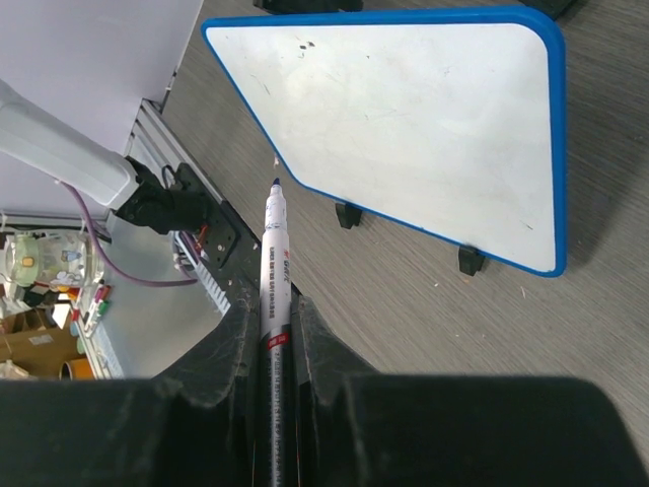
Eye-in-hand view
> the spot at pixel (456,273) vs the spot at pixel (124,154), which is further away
spot at pixel (124,154)
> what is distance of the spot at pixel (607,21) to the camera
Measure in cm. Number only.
34.1
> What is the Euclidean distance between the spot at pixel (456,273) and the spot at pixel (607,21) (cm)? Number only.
22.2
